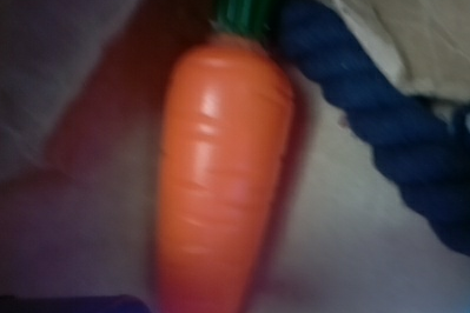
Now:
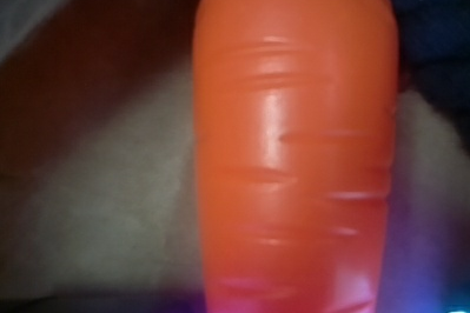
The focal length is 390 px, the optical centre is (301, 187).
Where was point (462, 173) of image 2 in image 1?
[377, 183]
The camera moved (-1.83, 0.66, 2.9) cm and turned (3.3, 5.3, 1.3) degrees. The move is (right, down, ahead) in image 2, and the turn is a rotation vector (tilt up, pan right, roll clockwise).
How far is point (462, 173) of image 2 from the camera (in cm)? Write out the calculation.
Same point in image 1: (377, 183)
Lens distortion: small
Without the rotation = (377, 183) rotated by (-3.3, -5.3, -1.3) degrees = (340, 204)
Disparity in x = 340 − 462 = -122 px
Pixels from centre = 340 − 301 = 39 px
Depth = (focal length × move right − pixels from centre × move ahead) ÷ disparity = (390 × (-1.83) − 39 × 2.9) ÷ (-122) = (-713.7 − 113.1) ÷ (-122) = -826.8 ÷ (-122) = 6.8 cm
